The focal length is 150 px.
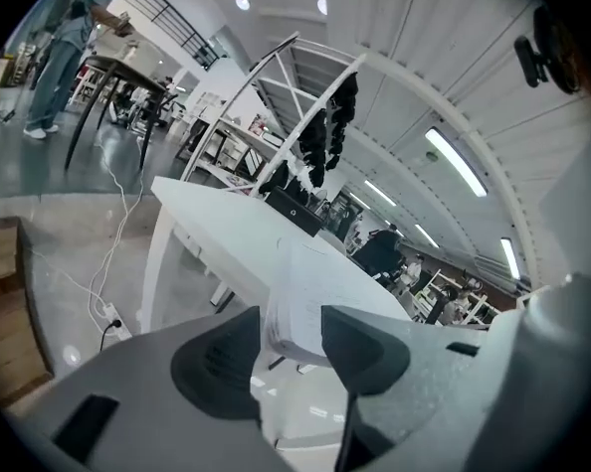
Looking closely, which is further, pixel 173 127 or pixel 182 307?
pixel 173 127

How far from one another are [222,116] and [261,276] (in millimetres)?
1178

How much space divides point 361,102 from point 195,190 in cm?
304.5

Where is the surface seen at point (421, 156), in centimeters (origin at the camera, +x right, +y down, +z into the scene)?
(228.9, -142.7, 207.1)

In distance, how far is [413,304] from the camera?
73.63 inches

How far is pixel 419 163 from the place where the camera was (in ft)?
7.463

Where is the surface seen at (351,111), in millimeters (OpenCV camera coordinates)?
(469, -1018, 981)

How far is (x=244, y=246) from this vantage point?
0.189m

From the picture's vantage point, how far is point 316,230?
1.866 ft

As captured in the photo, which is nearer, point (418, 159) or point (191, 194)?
point (191, 194)

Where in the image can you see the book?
(302, 280)

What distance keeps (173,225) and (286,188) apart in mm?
1075

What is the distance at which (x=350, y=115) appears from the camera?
1.022 m

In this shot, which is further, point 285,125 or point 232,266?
point 285,125

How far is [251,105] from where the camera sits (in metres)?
3.222

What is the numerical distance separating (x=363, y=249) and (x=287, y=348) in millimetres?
1502

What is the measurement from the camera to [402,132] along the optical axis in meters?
1.935

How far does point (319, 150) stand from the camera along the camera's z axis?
43.76 inches
